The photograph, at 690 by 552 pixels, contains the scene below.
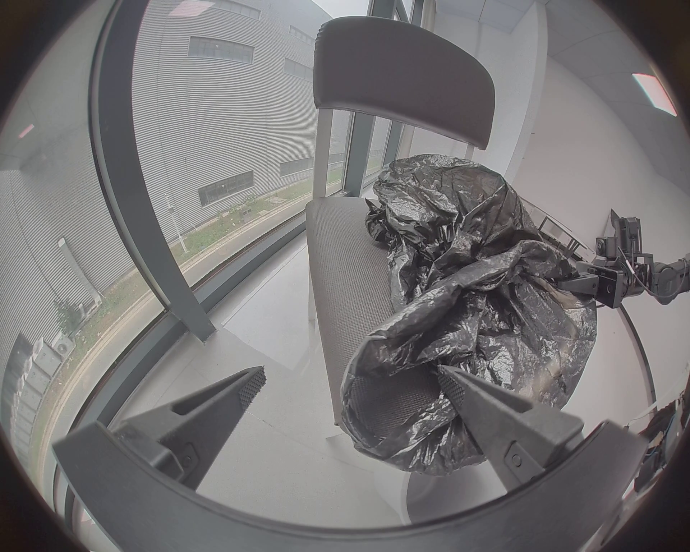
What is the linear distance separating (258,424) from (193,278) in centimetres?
52.8

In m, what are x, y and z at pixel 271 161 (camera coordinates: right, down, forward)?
(-0.315, -0.498, 0.690)

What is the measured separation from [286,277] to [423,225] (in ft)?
2.268

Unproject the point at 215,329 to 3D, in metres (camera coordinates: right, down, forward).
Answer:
(-0.432, 0.173, 0.536)

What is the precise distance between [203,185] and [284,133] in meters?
0.442

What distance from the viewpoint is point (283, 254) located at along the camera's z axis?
874mm

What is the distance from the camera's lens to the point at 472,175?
0.153 m

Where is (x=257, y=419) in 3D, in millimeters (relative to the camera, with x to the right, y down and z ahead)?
(-225, 365, 381)

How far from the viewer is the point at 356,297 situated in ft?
0.503

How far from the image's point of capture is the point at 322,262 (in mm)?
186

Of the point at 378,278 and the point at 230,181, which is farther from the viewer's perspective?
the point at 230,181

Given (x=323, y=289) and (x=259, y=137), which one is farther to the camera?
(x=259, y=137)

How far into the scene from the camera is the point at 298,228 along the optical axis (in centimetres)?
98.7

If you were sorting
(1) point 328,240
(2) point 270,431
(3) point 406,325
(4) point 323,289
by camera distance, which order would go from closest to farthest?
(3) point 406,325 < (4) point 323,289 < (1) point 328,240 < (2) point 270,431

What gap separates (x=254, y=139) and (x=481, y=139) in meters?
0.719

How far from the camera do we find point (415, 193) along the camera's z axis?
17.6 cm

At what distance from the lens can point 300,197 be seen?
3.352 feet

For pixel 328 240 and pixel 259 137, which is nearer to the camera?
pixel 328 240

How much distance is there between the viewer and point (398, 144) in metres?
2.146

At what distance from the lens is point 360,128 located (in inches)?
46.01

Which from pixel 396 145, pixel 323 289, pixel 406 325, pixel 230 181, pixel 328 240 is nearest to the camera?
pixel 406 325

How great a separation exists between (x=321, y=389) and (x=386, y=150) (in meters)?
2.832

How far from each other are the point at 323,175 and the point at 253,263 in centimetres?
55.1
